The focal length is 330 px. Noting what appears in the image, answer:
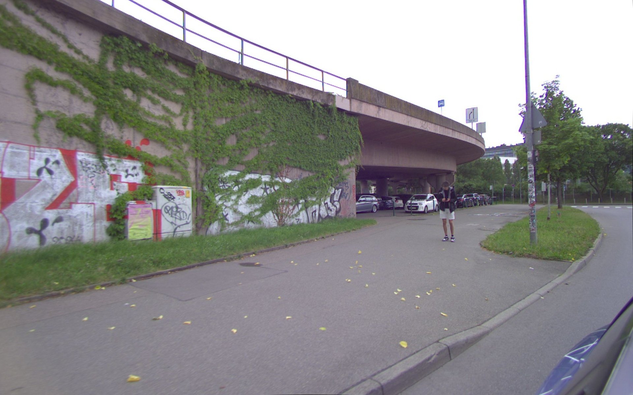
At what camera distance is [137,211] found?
822 cm

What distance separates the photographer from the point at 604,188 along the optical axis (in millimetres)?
55533

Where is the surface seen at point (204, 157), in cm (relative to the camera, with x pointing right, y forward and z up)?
(-343, 1040, 110)

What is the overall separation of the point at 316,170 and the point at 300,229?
4844mm

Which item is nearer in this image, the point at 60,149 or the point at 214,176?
the point at 60,149

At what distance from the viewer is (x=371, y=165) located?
26.7m

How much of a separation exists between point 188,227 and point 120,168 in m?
2.37

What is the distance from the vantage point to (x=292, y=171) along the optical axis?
45.4 ft

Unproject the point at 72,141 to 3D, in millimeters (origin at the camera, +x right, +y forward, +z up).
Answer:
(-5317, 7266, 1115)

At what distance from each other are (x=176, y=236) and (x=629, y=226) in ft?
63.3

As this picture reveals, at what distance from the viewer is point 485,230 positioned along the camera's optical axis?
41.7 ft

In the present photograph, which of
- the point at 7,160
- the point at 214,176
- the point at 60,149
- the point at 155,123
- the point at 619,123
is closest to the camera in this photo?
the point at 7,160

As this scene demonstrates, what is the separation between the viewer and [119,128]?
8213 mm

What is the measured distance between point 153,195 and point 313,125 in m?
7.90

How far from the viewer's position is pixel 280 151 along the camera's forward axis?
13266 mm

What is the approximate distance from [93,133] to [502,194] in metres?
75.7

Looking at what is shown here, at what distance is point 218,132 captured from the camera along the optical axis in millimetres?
10889

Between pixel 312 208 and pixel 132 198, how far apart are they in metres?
8.01

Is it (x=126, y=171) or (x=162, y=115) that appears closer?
(x=126, y=171)

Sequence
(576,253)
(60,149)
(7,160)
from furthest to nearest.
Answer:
(576,253)
(60,149)
(7,160)

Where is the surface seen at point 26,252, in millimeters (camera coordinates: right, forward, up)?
(-5256, 6017, -1050)

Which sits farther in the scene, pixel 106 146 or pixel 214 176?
pixel 214 176

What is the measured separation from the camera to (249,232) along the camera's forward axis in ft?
33.4
